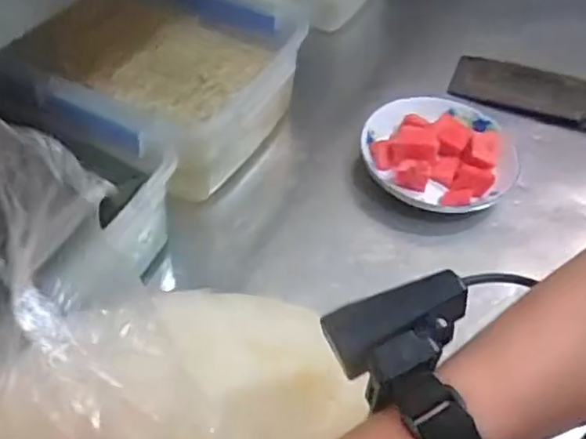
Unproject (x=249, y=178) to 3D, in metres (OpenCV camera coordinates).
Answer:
(-0.051, -0.048, 0.731)

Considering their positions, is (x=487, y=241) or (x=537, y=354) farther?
(x=487, y=241)

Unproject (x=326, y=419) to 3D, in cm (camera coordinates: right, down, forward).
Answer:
(2.2, 13.3, 41.5)

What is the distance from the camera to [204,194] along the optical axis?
0.706 m

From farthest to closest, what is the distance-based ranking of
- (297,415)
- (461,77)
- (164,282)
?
(461,77) > (164,282) > (297,415)

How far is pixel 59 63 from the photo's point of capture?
2.392ft

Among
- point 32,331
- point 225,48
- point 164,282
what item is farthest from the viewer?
point 225,48

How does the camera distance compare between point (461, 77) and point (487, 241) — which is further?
point (461, 77)

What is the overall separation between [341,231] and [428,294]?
1.400ft

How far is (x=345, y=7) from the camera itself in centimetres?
104.9

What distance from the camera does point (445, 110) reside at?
0.824 meters

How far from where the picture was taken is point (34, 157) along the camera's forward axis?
0.281 m

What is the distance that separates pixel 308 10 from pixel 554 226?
1.794 ft

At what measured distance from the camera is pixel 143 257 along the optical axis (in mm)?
675

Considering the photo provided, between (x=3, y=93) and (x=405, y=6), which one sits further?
(x=405, y=6)

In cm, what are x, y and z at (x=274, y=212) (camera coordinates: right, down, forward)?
(-2.2, -0.9, 73.2)

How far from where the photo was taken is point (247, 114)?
69.2 centimetres

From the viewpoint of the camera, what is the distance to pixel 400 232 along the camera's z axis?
0.719 metres

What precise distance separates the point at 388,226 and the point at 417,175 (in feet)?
0.226

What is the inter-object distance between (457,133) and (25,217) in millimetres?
597

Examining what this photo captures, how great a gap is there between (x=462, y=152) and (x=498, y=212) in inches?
3.31

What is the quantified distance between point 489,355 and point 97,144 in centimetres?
47.9

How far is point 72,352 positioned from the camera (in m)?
0.318
